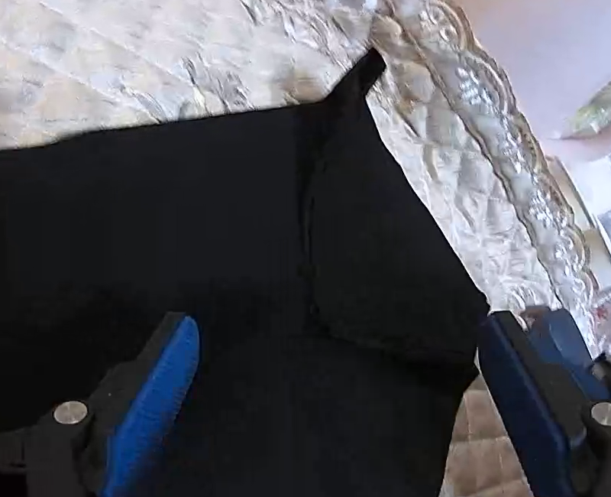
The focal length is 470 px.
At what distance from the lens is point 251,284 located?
0.172 meters

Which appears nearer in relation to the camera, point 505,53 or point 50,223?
point 50,223

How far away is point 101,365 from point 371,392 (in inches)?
4.21

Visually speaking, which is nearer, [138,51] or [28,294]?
[28,294]

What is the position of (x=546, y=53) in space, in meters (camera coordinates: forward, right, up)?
(0.281, 0.169, 0.134)

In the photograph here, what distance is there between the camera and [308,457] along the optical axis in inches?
6.05

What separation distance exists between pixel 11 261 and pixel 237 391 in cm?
8.1

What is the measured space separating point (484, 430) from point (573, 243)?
18.3 centimetres

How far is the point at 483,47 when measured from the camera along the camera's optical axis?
286 millimetres

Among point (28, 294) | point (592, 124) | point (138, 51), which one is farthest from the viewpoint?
point (592, 124)

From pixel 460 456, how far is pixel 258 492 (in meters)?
0.126

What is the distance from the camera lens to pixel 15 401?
102 millimetres

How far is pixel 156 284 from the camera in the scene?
0.146 metres

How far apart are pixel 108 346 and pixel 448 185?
0.869ft

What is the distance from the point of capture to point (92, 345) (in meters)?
0.124

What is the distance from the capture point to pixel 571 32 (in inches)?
10.49

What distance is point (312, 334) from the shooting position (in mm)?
180

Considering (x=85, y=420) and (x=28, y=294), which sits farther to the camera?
(x=28, y=294)

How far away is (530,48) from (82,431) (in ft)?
1.089

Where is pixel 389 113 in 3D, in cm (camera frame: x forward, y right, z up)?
(31.6, 5.8, 9.3)

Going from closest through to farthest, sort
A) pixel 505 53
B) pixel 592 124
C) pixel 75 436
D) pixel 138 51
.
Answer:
pixel 75 436, pixel 138 51, pixel 505 53, pixel 592 124

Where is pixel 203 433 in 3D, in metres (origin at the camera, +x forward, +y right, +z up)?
(0.136, -0.032, -0.057)

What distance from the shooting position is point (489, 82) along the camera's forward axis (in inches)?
11.16
